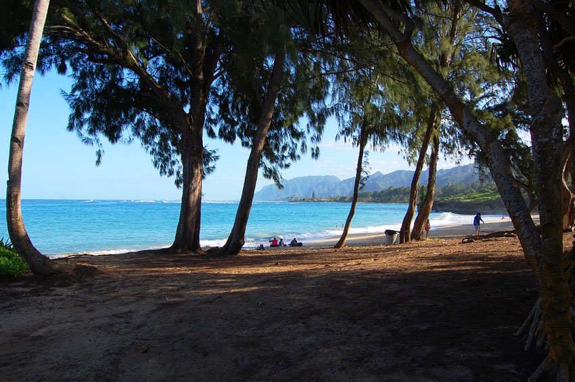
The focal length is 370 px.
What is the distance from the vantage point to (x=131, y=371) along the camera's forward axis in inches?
105

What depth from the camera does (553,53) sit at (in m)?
3.01

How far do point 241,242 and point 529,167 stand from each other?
1147cm

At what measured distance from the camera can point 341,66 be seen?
8.41 m

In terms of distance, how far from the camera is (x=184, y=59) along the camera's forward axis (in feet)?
30.7

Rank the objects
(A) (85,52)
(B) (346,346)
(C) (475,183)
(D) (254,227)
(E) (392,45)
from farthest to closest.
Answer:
(C) (475,183)
(D) (254,227)
(A) (85,52)
(E) (392,45)
(B) (346,346)

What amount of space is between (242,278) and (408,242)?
7654 millimetres

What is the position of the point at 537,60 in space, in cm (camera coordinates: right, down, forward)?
(138, -72, 203)

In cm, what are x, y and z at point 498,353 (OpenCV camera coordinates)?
(136, 104, 236)

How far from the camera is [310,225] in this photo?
128 feet

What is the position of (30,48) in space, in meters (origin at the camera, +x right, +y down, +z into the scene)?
(-3.49, -1.93, 4.98)

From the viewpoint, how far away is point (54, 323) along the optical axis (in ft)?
12.0

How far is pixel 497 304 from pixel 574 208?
9.92 metres

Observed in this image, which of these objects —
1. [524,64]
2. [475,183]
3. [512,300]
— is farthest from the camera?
[475,183]

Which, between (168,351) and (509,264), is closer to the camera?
(168,351)

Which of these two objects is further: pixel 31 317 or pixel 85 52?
pixel 85 52

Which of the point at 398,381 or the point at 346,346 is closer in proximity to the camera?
the point at 398,381

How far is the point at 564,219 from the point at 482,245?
3831mm

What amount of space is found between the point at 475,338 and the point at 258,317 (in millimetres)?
1878

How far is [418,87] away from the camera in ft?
23.9

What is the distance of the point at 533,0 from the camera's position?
8.05ft

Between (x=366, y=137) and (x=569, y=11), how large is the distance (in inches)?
327

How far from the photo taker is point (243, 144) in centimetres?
1156
